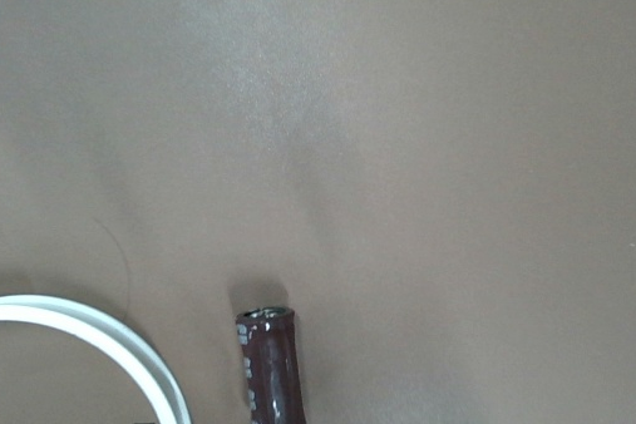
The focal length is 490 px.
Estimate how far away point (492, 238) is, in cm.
25.8
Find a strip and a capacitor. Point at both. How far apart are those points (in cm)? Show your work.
Strip: pixel (114, 351), depth ≈ 23.2 cm
Capacitor: pixel (271, 375), depth ≈ 23.5 cm
Offset across the image ≈ 7.6 cm
Depth offset = 23.5 − 23.2 = 0.3 cm
Straight-line distance = √(offset across the image² + depth offset²) = √(7.6² + 0.3²) = 7.6 cm
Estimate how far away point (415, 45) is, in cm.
24.4
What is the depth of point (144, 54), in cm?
23.9
